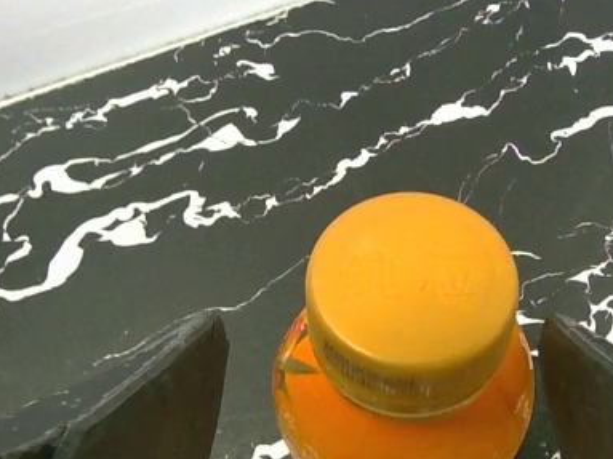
**Question:** If this photo were turned upside down, which would then appear lower in it: the bottle at (404, 378) or the orange cap at (412, 274)?
**Answer:** The orange cap.

**Question:** Scanning the photo from top to bottom, which of the orange cap at (412, 274) or the bottle at (404, 378) would you reach last?
**Answer:** The bottle.

**Question:** Where would you grab the orange cap at (412, 274), its right or left side, to pull it out toward the nearest side edge of the image?
**Answer:** Right.

